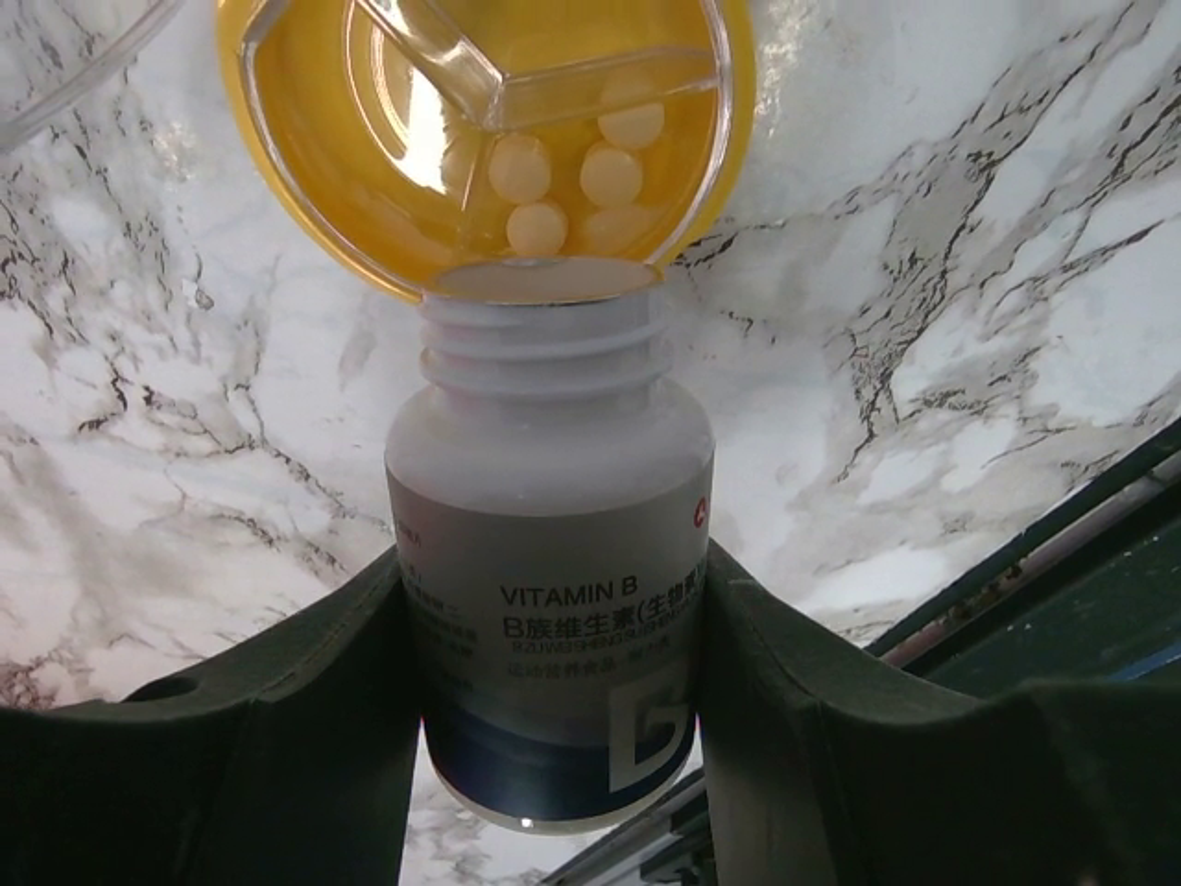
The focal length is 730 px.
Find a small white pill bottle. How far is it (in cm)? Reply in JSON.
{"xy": [550, 462], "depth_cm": 9.0}
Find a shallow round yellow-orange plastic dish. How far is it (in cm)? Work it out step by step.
Pixel: (436, 137)
Edges: (251, 150), (744, 150)
Apparent size = 744 - 251 = 493 px
Real size ≈ 7.3 cm
Distance from the camera = focal length × real size / apparent size = 730 × 7.3 / 493 = 10.8 cm
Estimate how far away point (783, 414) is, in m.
0.168
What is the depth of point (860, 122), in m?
0.117
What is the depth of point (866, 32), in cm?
10.7
